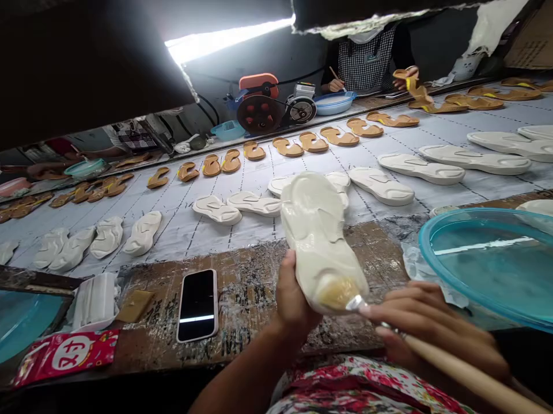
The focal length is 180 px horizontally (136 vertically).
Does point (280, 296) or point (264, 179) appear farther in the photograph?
point (264, 179)

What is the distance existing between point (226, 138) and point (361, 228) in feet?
3.53

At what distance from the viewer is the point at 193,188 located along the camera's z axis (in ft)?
2.69

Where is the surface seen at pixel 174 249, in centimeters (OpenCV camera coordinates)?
(-30.8, 16.9, 54.8)

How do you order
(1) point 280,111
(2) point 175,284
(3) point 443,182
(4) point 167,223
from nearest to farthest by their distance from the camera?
(2) point 175,284 → (3) point 443,182 → (4) point 167,223 → (1) point 280,111

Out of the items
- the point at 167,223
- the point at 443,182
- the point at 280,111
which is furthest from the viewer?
the point at 280,111

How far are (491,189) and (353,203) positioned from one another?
1.063 feet

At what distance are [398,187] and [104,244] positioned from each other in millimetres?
963

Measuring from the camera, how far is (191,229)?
60.2cm

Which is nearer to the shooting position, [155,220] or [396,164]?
[396,164]

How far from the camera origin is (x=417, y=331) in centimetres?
12.9

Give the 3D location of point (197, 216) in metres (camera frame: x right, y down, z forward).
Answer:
(-0.284, 0.044, 0.647)

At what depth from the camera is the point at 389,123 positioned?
0.83 meters

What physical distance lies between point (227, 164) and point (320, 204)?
29.55 inches

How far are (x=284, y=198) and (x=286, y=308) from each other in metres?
0.16

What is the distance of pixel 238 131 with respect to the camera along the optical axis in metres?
1.12

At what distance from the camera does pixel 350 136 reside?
825mm

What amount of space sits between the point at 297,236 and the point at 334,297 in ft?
0.29

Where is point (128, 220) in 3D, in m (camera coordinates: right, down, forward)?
(-0.596, 0.075, 0.728)

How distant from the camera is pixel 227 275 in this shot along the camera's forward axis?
40.8 cm

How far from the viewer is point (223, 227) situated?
0.57 metres

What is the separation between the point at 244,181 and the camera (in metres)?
0.76

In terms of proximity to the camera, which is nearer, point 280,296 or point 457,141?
point 280,296
